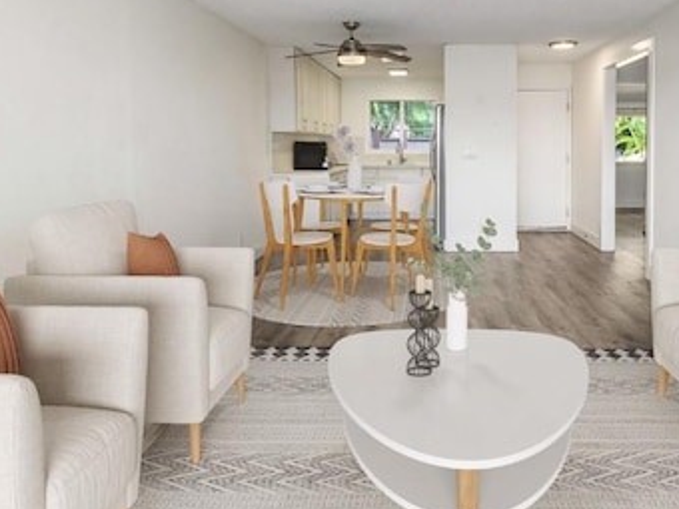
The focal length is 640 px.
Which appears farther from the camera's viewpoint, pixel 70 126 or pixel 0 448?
pixel 70 126

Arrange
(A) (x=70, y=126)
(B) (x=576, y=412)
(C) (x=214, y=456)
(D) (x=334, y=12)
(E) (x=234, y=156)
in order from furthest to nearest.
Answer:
(E) (x=234, y=156), (D) (x=334, y=12), (A) (x=70, y=126), (C) (x=214, y=456), (B) (x=576, y=412)

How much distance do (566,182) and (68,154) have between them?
6.68 metres

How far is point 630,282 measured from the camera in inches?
207

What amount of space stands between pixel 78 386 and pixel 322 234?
10.9 ft

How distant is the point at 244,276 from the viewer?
3010 mm

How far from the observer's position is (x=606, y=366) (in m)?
3.28

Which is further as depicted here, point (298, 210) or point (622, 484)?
point (298, 210)

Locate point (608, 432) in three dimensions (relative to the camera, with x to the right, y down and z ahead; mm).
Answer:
(1102, 730, 2544)

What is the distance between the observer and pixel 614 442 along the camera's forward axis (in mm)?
2462

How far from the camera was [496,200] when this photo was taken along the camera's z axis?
23.0 feet

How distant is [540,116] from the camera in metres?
8.45

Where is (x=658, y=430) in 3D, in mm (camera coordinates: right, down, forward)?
(1315, 728, 2532)

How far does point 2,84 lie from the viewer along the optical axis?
3.08m

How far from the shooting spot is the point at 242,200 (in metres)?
6.71

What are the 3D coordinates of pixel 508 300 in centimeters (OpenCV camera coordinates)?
(130, 35, 481)

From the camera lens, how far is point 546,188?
860 centimetres

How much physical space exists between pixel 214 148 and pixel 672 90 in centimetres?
395

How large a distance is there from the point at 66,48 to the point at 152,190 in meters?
1.29

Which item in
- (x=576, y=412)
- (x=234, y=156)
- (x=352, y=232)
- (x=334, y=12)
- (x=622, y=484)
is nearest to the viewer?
(x=576, y=412)

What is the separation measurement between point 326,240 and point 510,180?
2.84 m

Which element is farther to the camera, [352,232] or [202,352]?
[352,232]

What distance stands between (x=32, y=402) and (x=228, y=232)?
4963mm
